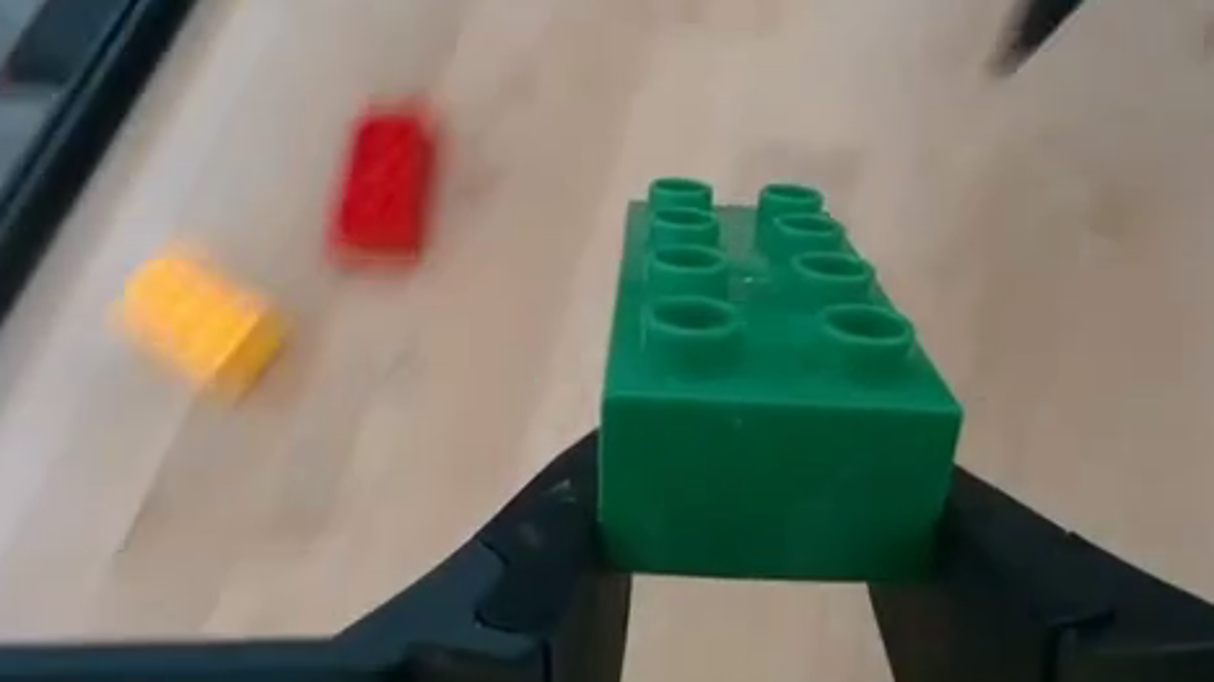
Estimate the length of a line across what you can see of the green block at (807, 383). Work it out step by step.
Actual span: about 3.1 cm
Edges: (605, 373), (950, 391)
Apparent span = sqrt((950 - 605)^2 + (391 - 373)^2) = 345 px
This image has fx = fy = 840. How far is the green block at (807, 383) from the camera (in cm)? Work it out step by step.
Distance from the camera = focal length * actual span / apparent span = 840 * 3.1 / 345 = 7.5 cm
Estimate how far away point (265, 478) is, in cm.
30.7
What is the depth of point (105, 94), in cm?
39.6
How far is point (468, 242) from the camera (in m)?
0.332
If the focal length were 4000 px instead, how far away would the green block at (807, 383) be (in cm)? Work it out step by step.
Distance from the camera = focal length * actual span / apparent span = 4000 * 3.1 / 345 = 35.9 cm
